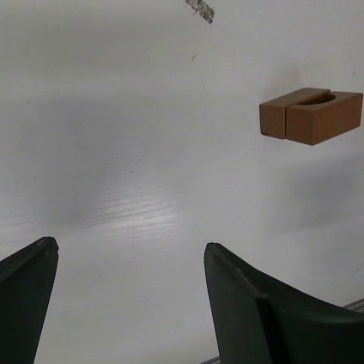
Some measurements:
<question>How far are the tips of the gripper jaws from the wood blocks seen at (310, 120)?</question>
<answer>0.211 m</answer>
